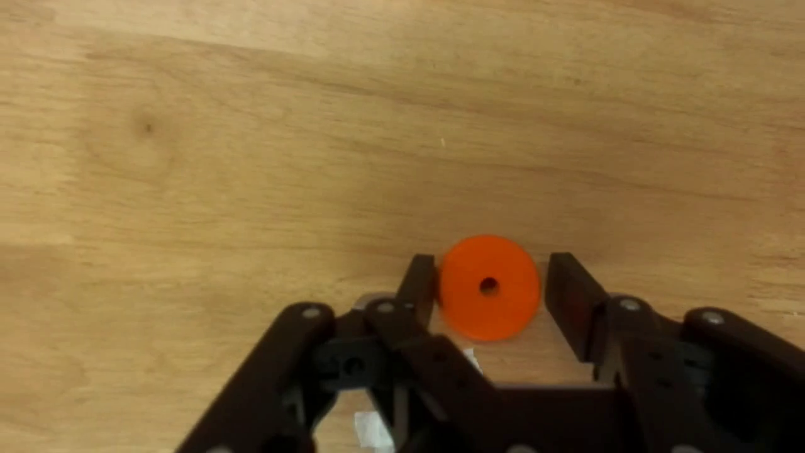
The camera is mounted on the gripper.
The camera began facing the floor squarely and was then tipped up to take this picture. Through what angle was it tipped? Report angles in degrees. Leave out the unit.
4
